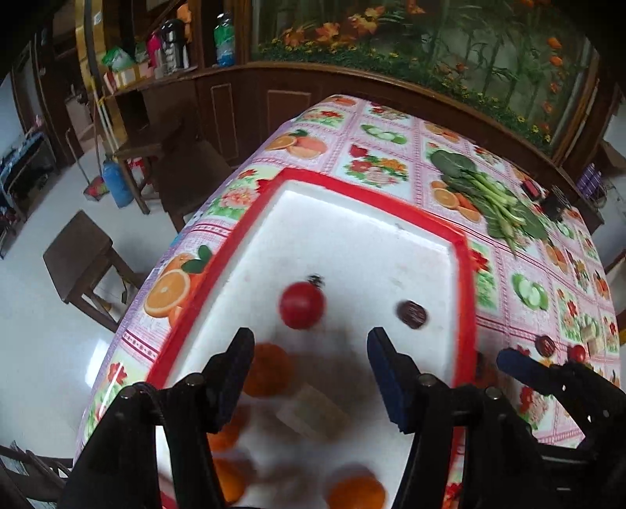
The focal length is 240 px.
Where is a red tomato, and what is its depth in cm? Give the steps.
Location: (302, 304)
Endpoints: (298, 282), (305, 329)
Size in pixels = sqrt((305 - 298)^2 + (329 - 282)^2) = 48 px
Real size ≈ 3.2 cm
Distance from the camera = focal length * real size / size in pixels = 240 * 3.2 / 48 = 16.0 cm
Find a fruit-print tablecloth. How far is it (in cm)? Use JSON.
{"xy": [375, 165], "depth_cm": 30.1}
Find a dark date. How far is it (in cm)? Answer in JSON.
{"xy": [411, 314], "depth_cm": 16.9}
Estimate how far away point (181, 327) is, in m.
0.14
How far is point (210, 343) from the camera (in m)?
0.16
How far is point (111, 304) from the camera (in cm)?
88.7
